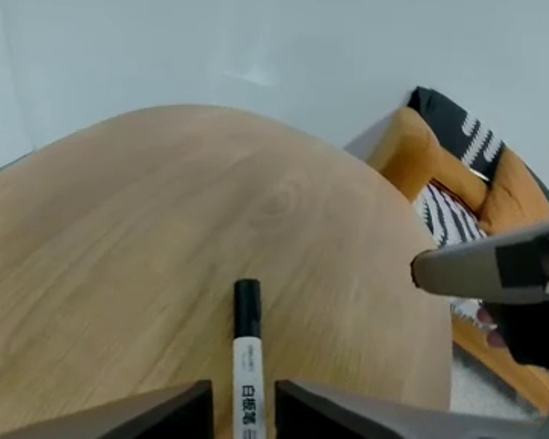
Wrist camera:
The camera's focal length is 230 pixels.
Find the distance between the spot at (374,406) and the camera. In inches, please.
2.3 in

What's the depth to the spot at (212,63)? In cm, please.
93.4 cm

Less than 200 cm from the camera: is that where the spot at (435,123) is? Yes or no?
yes

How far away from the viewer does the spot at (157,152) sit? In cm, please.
25.5 cm

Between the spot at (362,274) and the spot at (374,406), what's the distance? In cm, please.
15.9 cm

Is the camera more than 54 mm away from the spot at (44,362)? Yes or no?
yes

